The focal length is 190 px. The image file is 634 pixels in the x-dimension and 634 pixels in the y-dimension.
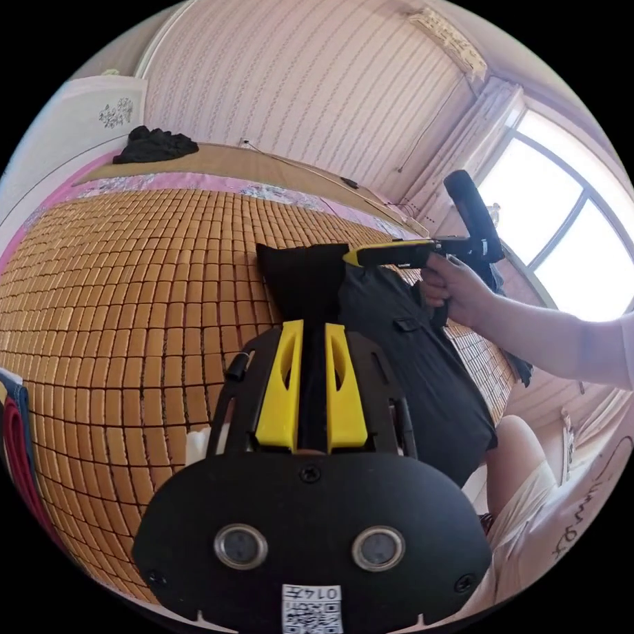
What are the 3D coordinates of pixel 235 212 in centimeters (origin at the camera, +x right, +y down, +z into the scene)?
(-21.8, -27.9, 44.8)

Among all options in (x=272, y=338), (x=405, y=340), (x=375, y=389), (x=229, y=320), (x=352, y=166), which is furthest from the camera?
(x=352, y=166)

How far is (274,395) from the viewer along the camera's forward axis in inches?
2.90

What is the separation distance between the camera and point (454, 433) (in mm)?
286

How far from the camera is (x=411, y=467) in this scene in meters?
0.044

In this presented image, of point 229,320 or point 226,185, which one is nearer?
point 229,320

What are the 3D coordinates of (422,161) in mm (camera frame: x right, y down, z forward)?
(1142, -1700, 1515)

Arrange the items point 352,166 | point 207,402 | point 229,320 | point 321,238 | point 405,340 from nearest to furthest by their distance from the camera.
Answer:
point 207,402 → point 229,320 → point 405,340 → point 321,238 → point 352,166

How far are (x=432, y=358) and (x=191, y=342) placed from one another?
472 millimetres

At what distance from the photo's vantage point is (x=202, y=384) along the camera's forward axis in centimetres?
19.6

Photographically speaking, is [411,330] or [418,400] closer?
[418,400]

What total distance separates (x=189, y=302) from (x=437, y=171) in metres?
2.426

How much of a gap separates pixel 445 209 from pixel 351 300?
2031 mm

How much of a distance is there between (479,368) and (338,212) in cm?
80.4

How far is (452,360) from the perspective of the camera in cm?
41.8

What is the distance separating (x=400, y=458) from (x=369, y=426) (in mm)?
17

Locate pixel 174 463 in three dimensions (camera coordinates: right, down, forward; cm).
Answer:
(-14.9, 15.0, 13.2)

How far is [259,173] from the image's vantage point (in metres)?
0.761

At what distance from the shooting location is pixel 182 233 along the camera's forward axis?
32.6 centimetres

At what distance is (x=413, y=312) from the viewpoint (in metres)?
0.480

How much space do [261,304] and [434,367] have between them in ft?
1.271

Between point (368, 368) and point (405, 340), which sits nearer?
point (368, 368)

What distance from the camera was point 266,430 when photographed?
6.1cm
